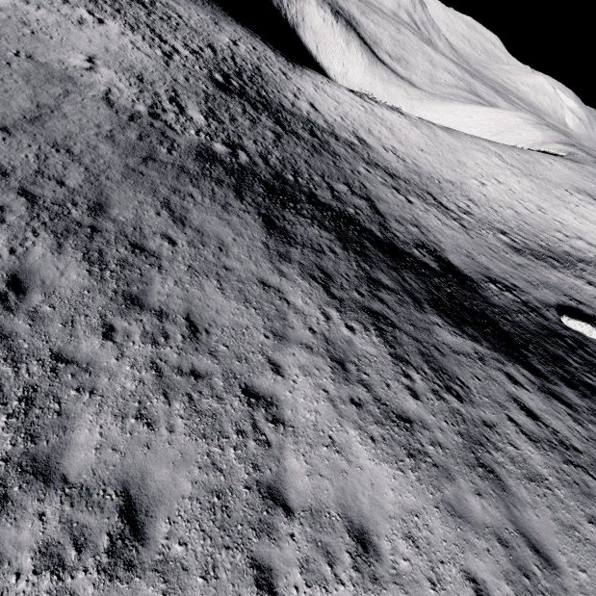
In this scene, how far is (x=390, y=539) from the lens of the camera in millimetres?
6104

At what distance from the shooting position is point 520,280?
19.2 meters

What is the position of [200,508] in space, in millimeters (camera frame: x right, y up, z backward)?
(-1748, -3779, -5574)

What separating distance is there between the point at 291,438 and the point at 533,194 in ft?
135

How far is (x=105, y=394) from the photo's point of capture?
21.0 ft

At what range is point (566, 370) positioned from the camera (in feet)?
40.7

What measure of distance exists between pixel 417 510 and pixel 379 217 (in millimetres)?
16386

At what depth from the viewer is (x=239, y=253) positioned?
441 inches

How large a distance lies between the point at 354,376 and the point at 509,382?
6011mm

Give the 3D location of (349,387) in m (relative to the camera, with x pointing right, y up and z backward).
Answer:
(1.40, -2.46, -8.52)

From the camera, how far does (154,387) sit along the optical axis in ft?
22.3

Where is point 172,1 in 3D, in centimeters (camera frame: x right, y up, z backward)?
(-1324, 3138, -3216)

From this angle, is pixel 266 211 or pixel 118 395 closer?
pixel 118 395

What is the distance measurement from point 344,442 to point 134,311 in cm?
618

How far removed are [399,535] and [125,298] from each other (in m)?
8.31

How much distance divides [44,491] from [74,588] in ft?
4.95

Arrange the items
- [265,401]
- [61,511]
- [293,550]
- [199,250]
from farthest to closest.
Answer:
[199,250]
[265,401]
[293,550]
[61,511]

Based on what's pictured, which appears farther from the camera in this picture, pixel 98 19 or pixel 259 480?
pixel 98 19

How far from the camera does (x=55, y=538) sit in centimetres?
476

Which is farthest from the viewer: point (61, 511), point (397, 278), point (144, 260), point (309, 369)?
point (397, 278)

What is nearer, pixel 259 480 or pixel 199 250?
pixel 259 480

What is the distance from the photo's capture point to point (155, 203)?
11347mm

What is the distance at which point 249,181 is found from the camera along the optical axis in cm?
1566
